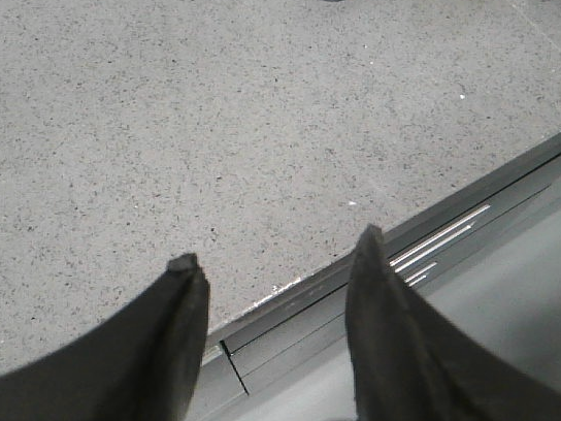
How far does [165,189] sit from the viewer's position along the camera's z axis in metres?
0.379

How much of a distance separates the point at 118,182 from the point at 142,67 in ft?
0.359

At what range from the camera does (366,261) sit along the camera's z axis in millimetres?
118

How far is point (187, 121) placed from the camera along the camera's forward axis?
404 millimetres

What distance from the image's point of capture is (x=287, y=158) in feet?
1.281

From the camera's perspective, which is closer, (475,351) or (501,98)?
(475,351)

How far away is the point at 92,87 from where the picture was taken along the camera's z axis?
0.417m

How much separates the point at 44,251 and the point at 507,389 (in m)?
0.348

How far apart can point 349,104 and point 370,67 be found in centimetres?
4.4

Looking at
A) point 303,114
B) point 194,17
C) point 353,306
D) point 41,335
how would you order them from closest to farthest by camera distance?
point 353,306, point 41,335, point 303,114, point 194,17

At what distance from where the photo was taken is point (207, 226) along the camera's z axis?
1.206ft

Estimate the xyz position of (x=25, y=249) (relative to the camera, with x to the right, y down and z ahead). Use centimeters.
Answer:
(-17.7, 2.6, 36.0)

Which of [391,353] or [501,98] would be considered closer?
[391,353]

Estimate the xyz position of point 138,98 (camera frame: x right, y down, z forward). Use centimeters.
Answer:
(-11.6, -9.2, 41.3)

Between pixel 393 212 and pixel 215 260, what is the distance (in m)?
0.134

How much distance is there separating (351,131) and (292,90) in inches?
2.44

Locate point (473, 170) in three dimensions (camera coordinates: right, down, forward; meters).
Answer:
(0.148, -0.030, 0.385)

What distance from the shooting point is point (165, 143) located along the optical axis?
0.395 meters

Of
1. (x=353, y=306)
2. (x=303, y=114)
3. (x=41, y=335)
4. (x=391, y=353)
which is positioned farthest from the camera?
(x=303, y=114)

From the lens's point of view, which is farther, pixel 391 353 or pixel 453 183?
pixel 453 183

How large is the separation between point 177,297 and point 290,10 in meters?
0.407

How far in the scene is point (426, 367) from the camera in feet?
0.261

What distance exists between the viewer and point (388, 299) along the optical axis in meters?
0.100
